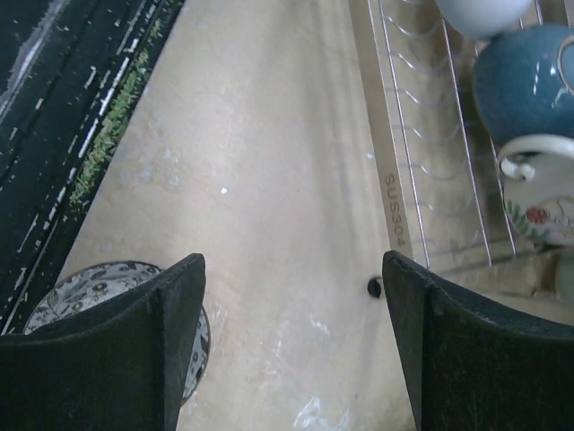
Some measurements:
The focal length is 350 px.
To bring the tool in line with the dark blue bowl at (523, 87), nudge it right.
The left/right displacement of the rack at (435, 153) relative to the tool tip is 17 cm right.
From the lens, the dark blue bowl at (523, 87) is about 34 cm away.
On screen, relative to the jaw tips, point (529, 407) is lower.
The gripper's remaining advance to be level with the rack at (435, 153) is 24 cm.
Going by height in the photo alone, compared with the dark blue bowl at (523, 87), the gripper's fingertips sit lower.
